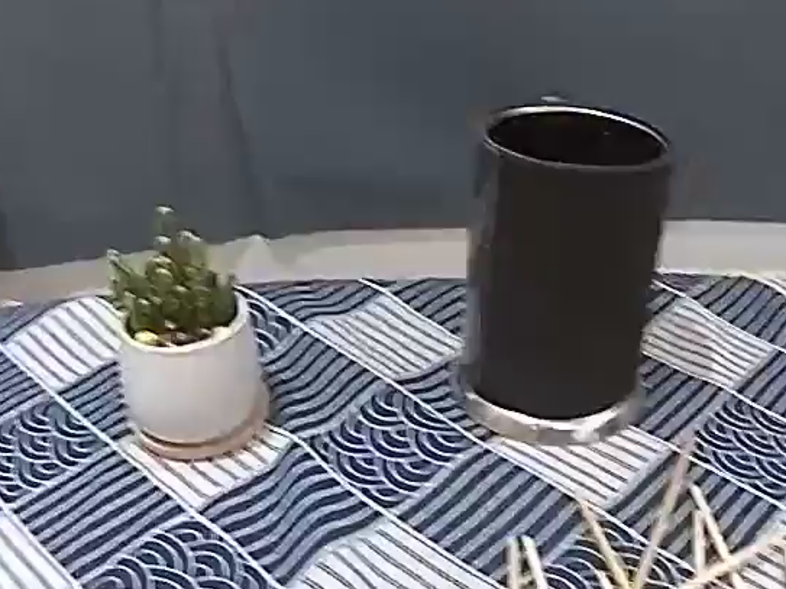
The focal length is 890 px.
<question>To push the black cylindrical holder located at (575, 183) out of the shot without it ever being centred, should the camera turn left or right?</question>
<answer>left</answer>
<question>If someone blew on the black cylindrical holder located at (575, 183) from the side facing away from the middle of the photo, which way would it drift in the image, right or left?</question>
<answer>left</answer>
